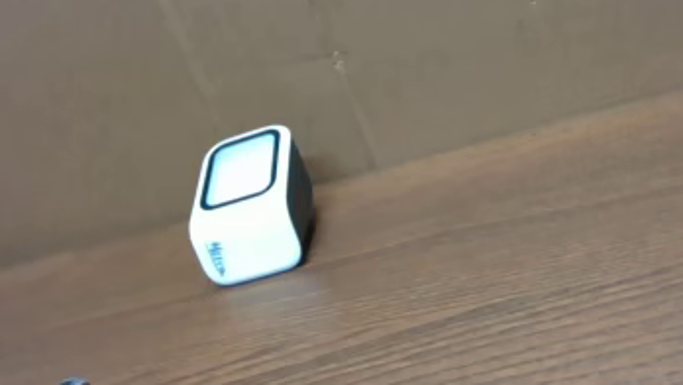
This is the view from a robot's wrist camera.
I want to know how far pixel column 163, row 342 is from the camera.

Pixel column 163, row 342 has a depth from the camera of 52cm.

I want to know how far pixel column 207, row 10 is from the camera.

Pixel column 207, row 10 has a depth from the camera of 63cm.

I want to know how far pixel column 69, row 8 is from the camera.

Pixel column 69, row 8 has a depth from the camera of 66cm.

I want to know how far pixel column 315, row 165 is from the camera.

Pixel column 315, row 165 has a depth from the camera of 68cm.

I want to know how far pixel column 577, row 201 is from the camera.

Pixel column 577, row 201 has a depth from the camera of 46cm.

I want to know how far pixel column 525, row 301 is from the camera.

Pixel column 525, row 301 has a depth from the camera of 39cm.

